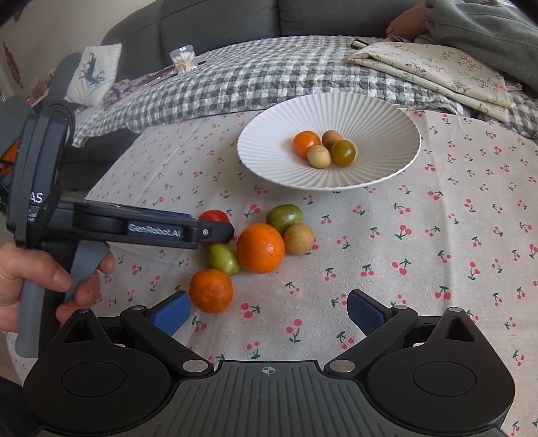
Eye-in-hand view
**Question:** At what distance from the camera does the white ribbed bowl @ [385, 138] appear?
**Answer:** 26.4 centimeters

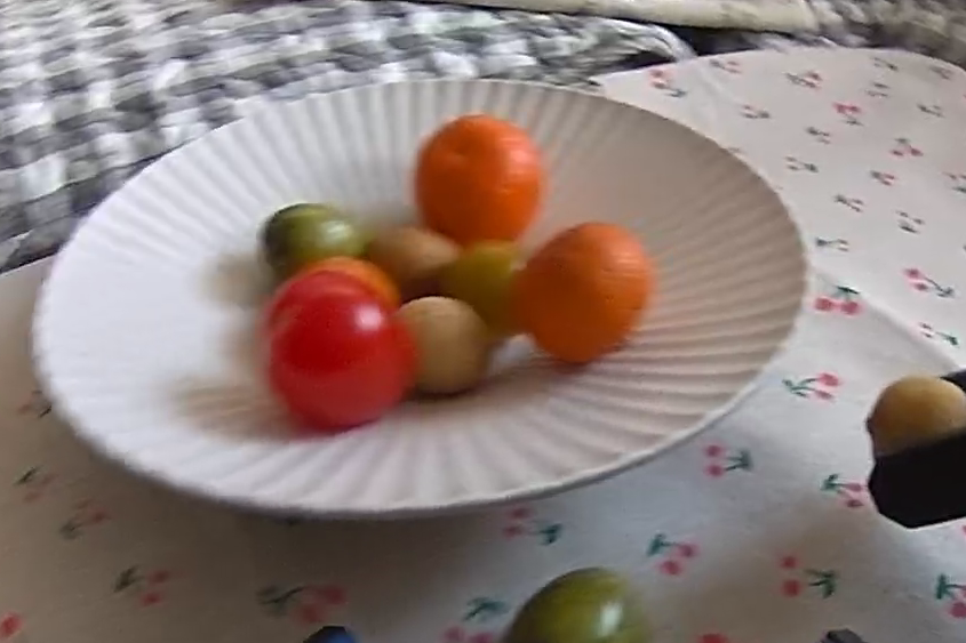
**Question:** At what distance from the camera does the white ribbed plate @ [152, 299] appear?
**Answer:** 22.0 centimeters

